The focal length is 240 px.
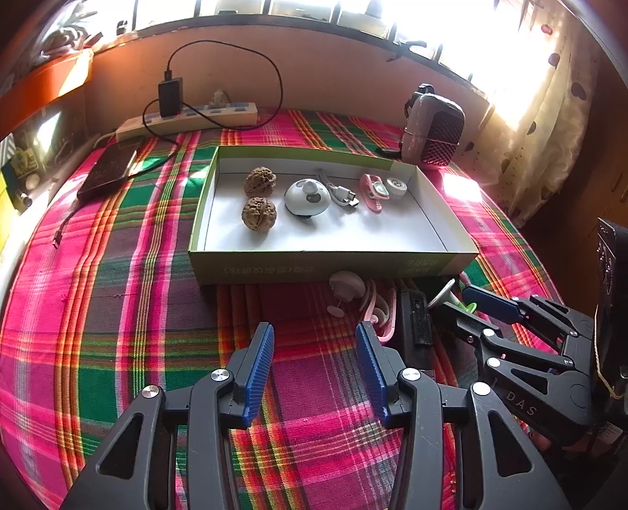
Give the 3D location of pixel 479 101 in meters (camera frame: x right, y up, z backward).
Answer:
(0.501, 0.498, -0.471)

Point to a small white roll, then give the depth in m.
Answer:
(397, 187), 0.254 m

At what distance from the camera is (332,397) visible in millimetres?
130

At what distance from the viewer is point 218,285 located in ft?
0.526

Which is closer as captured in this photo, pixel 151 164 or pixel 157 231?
pixel 157 231

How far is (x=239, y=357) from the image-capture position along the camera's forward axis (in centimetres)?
9.0

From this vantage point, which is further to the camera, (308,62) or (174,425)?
(308,62)

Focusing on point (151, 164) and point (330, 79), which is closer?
point (151, 164)

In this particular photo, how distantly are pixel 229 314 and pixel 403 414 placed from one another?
0.400 ft

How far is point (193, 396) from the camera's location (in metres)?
0.064

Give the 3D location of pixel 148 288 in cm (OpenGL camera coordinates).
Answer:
(-12.0, -1.6, -14.7)

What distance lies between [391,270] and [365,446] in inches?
5.01

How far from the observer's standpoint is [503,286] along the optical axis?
0.223 m

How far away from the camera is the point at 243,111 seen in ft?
1.083

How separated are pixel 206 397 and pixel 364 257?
128 millimetres

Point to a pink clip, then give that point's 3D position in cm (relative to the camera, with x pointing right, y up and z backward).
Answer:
[373,190], at (6.2, 7.9, -23.8)

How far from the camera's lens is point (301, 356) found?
0.468 ft

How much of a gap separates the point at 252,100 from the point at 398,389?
540 mm

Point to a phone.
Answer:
[110, 171]

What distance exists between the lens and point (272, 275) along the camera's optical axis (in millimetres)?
160
